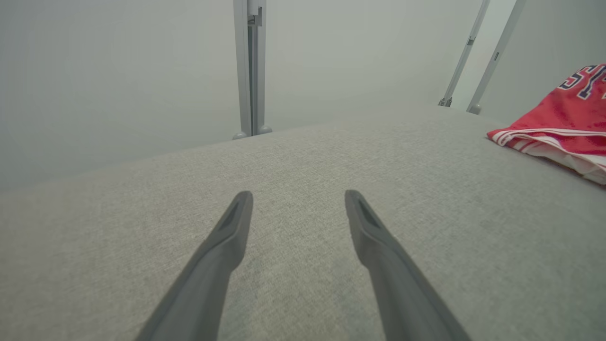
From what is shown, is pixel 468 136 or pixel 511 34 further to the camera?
pixel 511 34

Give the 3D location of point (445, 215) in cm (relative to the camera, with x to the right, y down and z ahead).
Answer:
(10.9, 3.8, 17.7)

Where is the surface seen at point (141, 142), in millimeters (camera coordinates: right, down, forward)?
(-321, -47, 463)

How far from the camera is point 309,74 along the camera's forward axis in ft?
2.081

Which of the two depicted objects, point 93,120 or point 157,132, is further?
point 157,132

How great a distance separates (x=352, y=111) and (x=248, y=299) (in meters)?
0.761

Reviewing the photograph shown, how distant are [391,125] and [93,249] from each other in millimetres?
365

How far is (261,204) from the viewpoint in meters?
0.173

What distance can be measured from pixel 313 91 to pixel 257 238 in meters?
0.588

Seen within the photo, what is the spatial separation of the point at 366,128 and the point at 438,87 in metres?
0.915

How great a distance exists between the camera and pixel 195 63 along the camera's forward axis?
0.454m

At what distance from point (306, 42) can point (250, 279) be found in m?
0.586

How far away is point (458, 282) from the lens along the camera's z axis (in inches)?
5.10

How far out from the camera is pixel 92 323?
9.9 centimetres

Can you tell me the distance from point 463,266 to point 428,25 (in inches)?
36.19

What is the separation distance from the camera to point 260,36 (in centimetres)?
51.3

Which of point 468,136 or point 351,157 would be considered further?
point 468,136

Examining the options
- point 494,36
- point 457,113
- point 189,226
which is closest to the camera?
point 189,226

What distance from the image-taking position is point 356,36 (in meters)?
0.655

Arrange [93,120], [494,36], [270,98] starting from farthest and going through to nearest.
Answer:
[494,36], [270,98], [93,120]

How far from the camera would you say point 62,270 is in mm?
119

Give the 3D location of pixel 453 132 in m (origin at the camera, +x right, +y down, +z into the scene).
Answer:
(0.227, -0.049, 0.347)

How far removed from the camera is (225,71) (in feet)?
1.630
